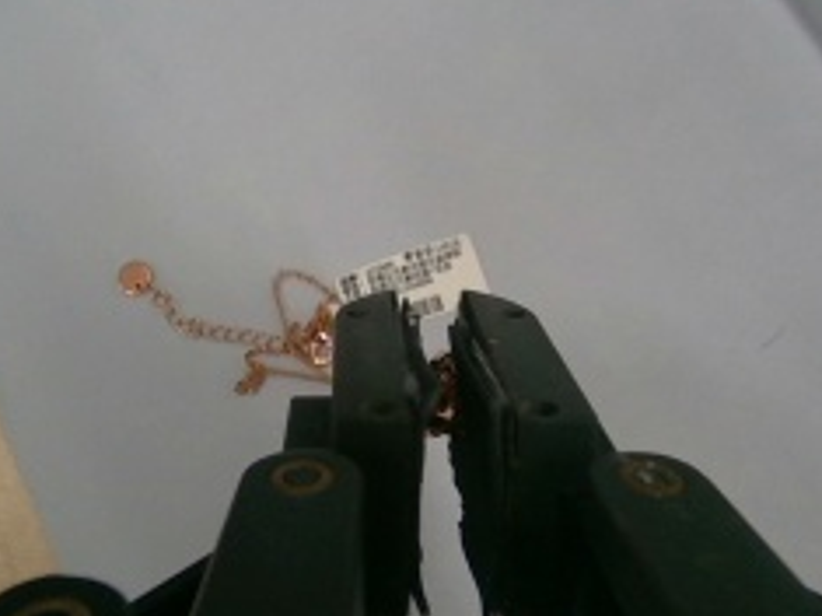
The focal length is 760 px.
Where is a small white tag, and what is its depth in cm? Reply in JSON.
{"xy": [431, 271], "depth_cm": 16.2}
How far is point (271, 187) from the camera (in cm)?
16.6
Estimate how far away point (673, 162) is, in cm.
16.3
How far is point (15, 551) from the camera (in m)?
0.18
